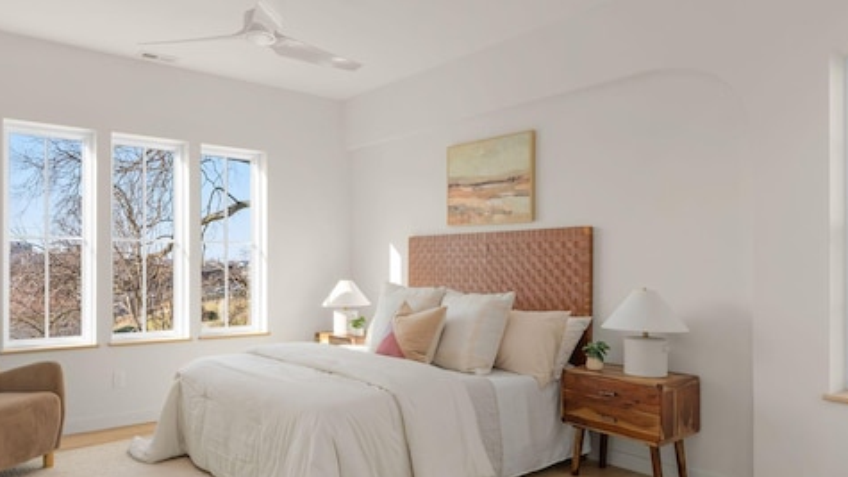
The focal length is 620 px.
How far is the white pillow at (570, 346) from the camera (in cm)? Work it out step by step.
Opposite edges: (589, 316), (553, 378)
Actual span ≈ 43.9 cm
Span in the image = √((589 - 553)² + (378 - 316)²) = 72 px
Distance = focal length × actual span / span in the image = 620 × 43.9 / 72 = 378.0 cm
